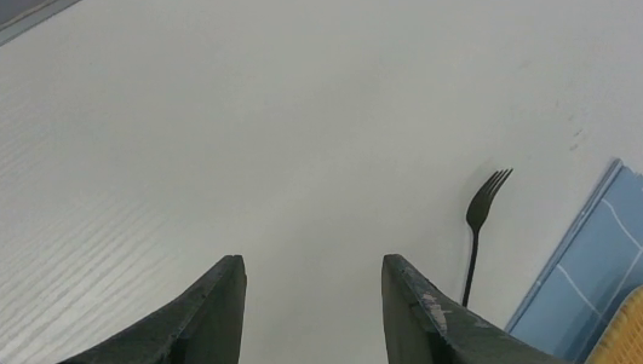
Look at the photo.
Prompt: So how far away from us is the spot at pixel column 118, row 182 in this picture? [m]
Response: about 0.345 m

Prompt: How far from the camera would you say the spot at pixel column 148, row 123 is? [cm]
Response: about 36.0 cm

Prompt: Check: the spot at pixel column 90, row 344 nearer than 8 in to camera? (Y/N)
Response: N

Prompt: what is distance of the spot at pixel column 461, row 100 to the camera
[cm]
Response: about 44.8 cm

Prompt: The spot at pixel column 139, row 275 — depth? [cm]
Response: about 33.6 cm

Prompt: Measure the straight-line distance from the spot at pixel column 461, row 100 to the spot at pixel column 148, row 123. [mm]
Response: about 256 mm

